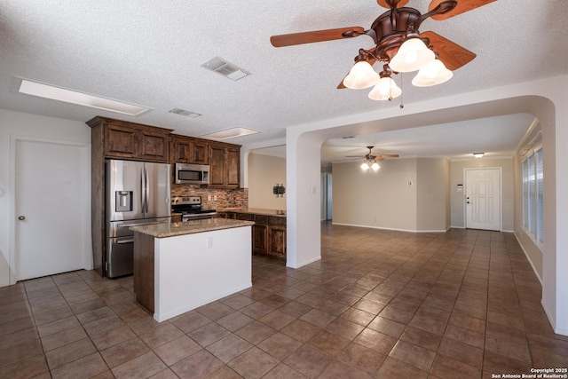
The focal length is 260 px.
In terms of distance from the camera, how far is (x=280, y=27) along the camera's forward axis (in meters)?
1.74

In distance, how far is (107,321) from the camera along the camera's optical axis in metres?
2.66

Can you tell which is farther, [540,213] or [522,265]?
[522,265]

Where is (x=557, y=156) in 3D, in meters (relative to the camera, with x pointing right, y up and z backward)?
(2.55, 0.31, -2.43)

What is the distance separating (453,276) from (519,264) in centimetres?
174

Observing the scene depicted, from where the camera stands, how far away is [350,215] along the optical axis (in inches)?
377

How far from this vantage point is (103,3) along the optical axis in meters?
1.53

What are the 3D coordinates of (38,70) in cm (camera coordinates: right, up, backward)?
(-222, 107, -236)

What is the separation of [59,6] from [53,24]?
0.24m

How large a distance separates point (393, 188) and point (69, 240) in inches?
331

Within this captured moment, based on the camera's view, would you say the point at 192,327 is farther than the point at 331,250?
No

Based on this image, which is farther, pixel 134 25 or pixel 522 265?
pixel 522 265

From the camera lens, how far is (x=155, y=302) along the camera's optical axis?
271 centimetres

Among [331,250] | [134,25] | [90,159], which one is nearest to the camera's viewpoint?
[134,25]

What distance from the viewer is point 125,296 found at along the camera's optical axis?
10.8 feet

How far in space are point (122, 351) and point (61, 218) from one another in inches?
121

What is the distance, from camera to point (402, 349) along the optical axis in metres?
2.21

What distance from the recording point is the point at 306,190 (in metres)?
4.68

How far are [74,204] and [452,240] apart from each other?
831 centimetres

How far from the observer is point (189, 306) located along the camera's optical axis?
291cm

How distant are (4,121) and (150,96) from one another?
2377 millimetres

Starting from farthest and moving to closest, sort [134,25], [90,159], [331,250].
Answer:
1. [331,250]
2. [90,159]
3. [134,25]

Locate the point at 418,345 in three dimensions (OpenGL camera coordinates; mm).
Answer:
(1166, -1355, -2262)
